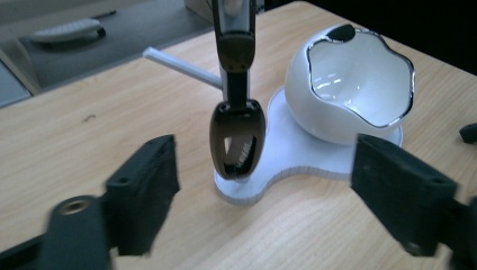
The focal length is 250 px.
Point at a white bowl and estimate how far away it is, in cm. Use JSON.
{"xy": [350, 79], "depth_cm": 30.8}
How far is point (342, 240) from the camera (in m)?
0.230
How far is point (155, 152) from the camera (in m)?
0.080
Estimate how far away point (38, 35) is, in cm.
145.6
